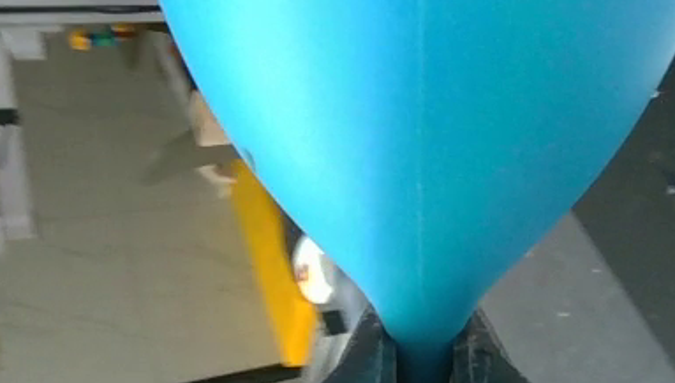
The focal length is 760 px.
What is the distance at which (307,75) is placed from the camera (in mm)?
85

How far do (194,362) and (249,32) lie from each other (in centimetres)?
280.7

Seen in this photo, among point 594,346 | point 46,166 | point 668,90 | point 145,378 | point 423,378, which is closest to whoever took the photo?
point 423,378

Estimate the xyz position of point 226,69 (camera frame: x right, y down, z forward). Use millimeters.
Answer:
(-13, -14, 93)

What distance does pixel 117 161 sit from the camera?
3.05 m

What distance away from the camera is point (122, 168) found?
303.8 cm

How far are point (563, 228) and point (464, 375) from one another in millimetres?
336

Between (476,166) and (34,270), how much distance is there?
115.52 inches

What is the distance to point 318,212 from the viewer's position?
99mm

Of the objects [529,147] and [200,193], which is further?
[200,193]

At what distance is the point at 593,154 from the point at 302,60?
3.8 cm

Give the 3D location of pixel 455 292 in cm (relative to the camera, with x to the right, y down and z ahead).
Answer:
(1.7, 1.5, 10.9)

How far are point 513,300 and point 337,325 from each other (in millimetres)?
344

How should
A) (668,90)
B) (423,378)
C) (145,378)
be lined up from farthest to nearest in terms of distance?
(145,378)
(668,90)
(423,378)

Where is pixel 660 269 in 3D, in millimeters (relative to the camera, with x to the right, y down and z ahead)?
(153, 37, 345)

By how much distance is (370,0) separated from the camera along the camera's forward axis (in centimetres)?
7.8

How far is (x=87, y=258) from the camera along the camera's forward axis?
286.7 centimetres

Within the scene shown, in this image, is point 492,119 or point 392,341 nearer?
point 492,119

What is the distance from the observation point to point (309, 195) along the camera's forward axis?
97 mm

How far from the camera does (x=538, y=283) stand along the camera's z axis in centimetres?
44.6

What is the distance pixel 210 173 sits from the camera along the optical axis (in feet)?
10.21

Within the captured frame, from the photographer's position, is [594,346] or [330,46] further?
[594,346]

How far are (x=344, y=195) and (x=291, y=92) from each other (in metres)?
0.01
